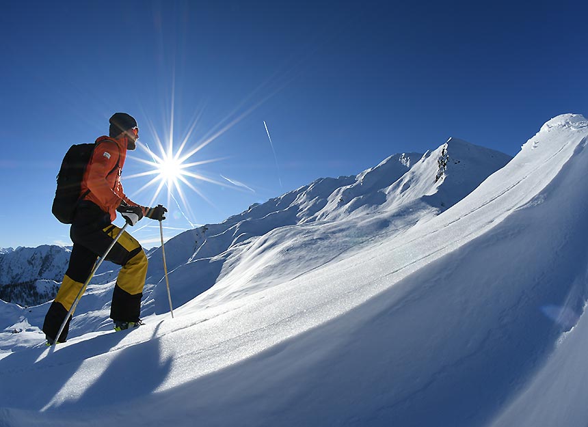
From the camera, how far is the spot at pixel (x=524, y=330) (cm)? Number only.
117
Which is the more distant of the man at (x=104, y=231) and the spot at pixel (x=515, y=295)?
man at (x=104, y=231)
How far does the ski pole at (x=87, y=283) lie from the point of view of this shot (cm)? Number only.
233
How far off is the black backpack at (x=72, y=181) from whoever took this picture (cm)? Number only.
228
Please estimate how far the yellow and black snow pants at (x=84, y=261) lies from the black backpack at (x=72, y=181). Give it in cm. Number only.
57
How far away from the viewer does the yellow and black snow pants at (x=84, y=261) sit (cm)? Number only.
236
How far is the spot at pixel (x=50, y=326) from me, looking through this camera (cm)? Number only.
225
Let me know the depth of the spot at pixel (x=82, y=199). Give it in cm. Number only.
230
